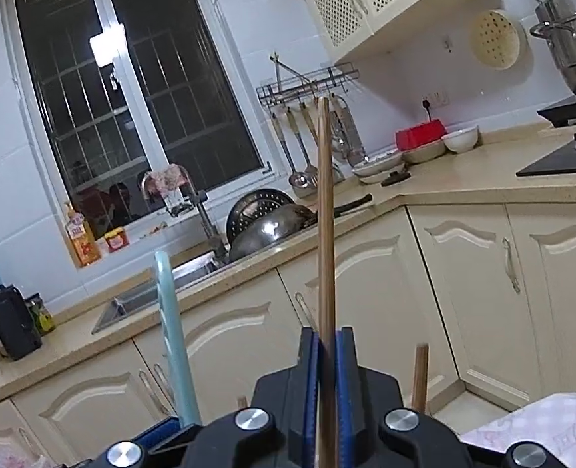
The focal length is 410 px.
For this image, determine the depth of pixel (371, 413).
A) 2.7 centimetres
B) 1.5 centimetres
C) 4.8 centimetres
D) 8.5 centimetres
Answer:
D
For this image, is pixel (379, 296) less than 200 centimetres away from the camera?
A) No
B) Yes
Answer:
B
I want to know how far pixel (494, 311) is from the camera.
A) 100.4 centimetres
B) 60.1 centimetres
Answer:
A
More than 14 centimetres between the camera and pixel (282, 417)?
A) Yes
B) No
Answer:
B
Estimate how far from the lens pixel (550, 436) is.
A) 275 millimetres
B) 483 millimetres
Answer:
A
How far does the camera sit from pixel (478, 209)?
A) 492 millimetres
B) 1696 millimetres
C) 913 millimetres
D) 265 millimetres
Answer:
C
